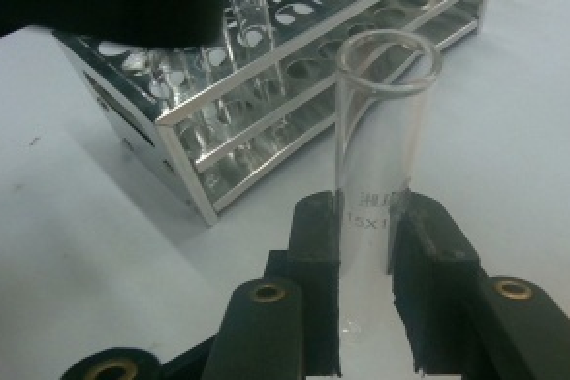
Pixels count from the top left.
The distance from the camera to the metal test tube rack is 19.3 centimeters.
